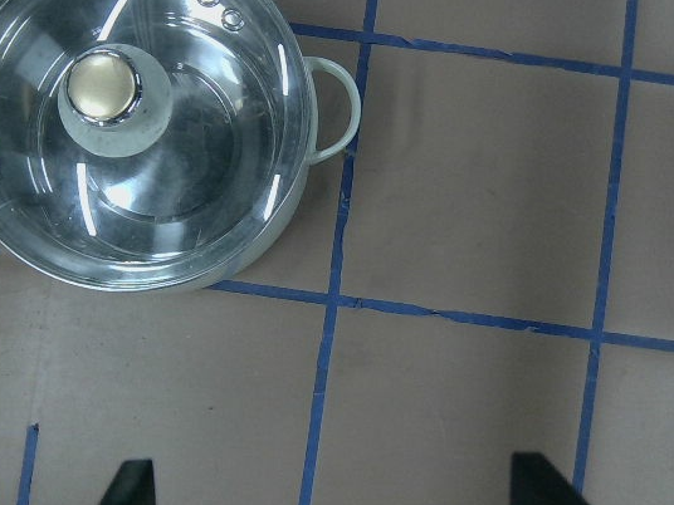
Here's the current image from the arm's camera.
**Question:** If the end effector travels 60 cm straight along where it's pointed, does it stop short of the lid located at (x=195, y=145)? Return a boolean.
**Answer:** False

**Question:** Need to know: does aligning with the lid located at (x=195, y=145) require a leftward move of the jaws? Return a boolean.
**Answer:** True

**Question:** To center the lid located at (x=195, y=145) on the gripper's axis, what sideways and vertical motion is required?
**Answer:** 8.7 cm to the left, 11.4 cm up

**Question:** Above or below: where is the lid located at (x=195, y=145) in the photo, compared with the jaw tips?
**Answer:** Above

